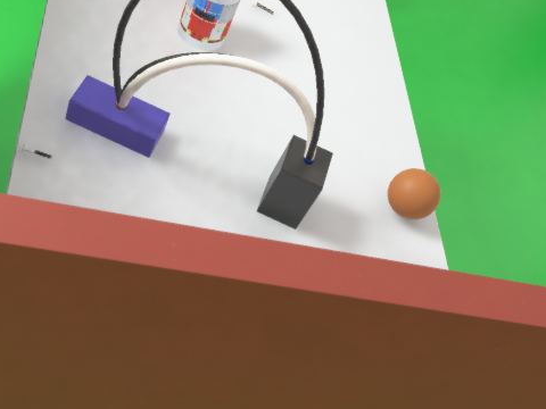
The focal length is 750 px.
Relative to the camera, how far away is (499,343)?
31.8 centimetres

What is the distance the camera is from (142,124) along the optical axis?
874 millimetres

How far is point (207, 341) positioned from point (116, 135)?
0.613m

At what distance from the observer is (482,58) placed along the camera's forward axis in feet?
9.194

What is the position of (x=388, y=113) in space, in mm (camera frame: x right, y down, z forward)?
(169, -135, 1110)

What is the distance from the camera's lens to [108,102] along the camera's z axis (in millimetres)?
875

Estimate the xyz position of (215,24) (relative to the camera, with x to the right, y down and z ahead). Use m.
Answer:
(-0.079, -0.246, 1.014)

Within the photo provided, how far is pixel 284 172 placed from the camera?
845 millimetres

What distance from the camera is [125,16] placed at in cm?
72.6

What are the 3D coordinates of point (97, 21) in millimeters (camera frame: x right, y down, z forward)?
(-241, -252, 1008)

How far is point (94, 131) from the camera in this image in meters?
0.884

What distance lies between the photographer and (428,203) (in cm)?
94.6

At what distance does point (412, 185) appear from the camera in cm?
94.4
